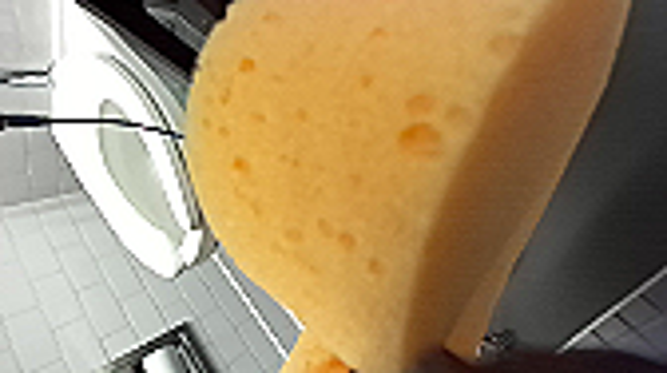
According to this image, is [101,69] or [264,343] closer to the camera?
[101,69]

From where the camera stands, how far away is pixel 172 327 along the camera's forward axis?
3.315 ft

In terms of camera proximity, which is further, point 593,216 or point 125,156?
point 125,156

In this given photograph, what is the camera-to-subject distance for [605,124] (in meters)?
0.299

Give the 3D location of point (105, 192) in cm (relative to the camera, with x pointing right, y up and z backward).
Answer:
(-50.1, -0.6, -79.0)

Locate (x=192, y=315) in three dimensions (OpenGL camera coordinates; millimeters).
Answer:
(-409, -391, -1073)

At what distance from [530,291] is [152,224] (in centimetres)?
66.0

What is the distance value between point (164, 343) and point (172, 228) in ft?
1.600

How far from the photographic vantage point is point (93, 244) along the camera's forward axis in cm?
111.9

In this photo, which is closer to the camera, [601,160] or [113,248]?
[601,160]

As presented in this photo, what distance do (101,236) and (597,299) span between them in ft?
4.248

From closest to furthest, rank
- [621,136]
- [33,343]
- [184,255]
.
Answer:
[621,136] < [184,255] < [33,343]

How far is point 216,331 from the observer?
106.9 centimetres

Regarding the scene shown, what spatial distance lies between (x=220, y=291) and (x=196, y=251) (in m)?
0.602

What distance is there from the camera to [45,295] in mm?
972

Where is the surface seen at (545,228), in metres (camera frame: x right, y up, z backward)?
(0.218, -0.038, -0.339)

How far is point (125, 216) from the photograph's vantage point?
0.756 metres

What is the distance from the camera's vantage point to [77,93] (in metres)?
0.745

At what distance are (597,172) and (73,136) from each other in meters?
0.969

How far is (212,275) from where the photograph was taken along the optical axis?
118.9cm

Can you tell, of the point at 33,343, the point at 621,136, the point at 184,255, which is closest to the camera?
the point at 621,136

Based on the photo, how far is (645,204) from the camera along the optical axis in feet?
0.960

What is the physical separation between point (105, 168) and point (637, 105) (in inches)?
35.38
